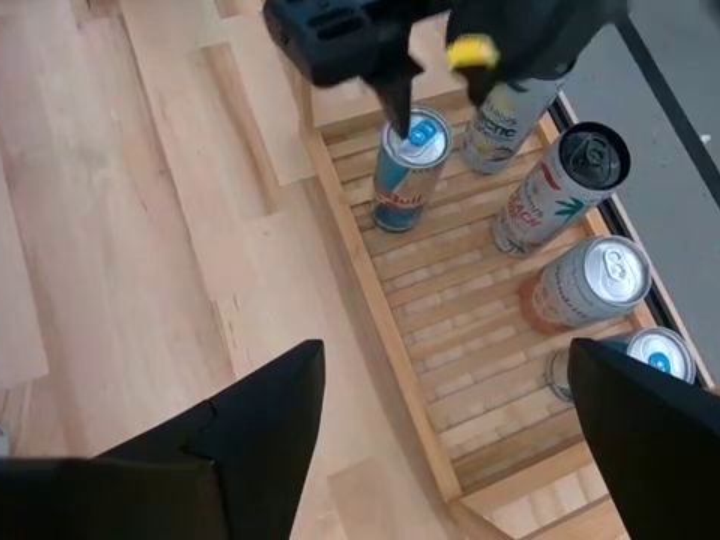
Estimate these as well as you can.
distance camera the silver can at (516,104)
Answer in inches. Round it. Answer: The camera is 15 in from the silver can at (516,104).
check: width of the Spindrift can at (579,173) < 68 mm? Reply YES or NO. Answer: YES
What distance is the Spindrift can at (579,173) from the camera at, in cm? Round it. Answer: That's 35 cm.
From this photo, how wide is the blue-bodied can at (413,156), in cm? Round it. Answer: Roughly 5 cm.
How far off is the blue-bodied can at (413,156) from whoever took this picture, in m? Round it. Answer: Depth: 0.35 m.
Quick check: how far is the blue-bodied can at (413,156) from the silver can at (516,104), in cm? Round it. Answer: ~11 cm
